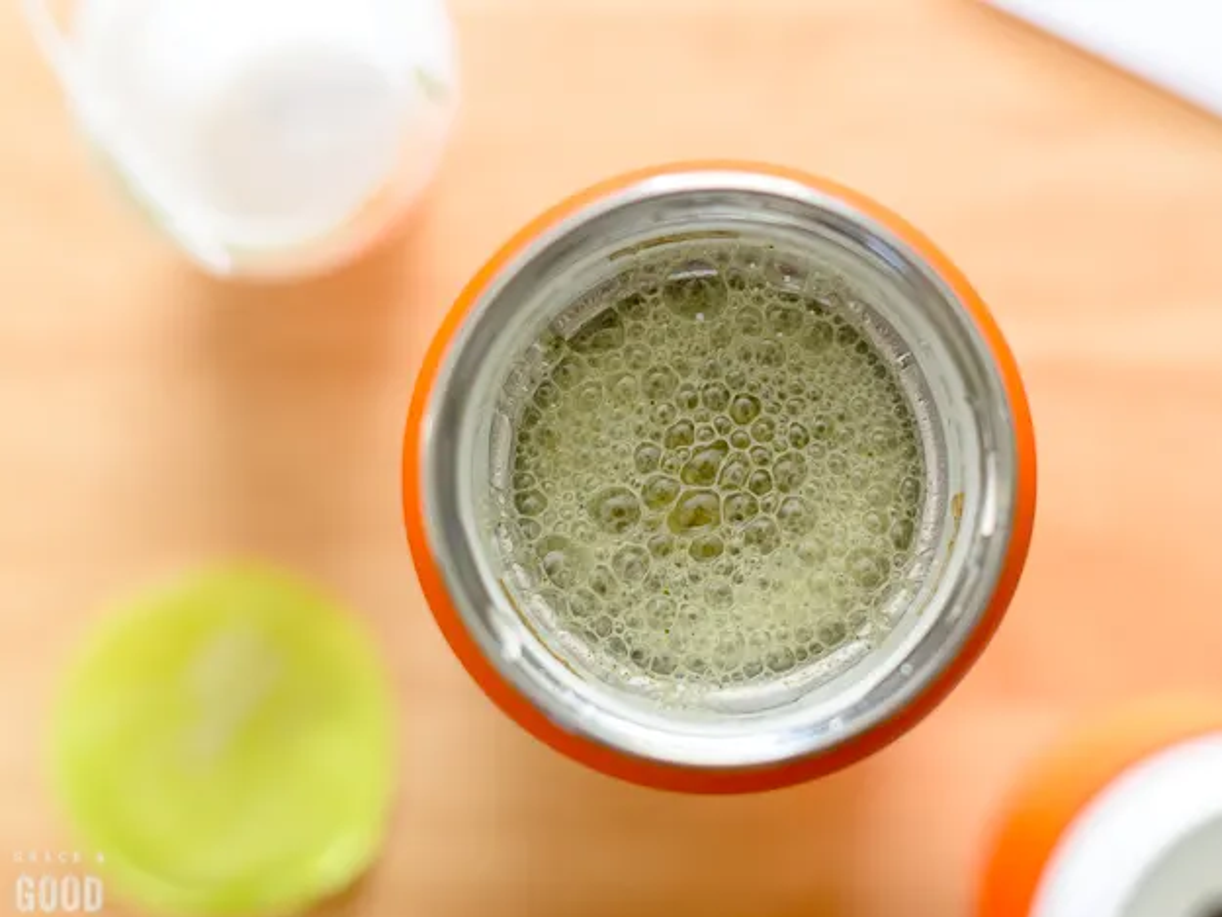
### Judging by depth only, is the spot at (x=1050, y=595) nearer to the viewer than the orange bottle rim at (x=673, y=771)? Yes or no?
No.

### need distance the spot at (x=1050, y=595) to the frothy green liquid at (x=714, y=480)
5.3 centimetres.

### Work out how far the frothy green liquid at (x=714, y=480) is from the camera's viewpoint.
29.7 centimetres.

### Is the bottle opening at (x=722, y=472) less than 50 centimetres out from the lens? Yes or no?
Yes.

